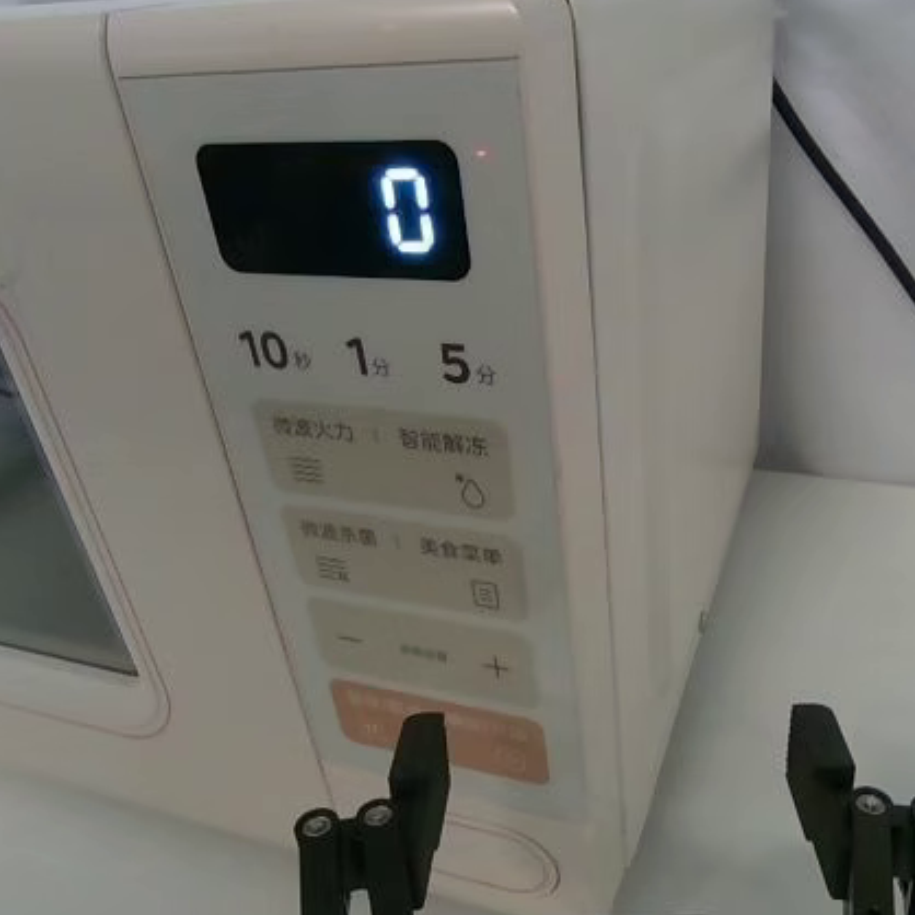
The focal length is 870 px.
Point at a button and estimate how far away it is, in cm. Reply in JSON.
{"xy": [381, 642], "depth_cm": 20.7}
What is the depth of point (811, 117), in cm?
39.3
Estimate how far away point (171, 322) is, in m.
0.18
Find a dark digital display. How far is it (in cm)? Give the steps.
Pixel: (298, 209)
Edges: (333, 143), (333, 276)
Size in pixels = 276 − 143 = 133 px
Real size ≈ 2.4 cm
Distance = focal length × real size ÷ size in pixels = 870 × 2.4 ÷ 133 = 15.7 cm
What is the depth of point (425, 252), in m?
0.15
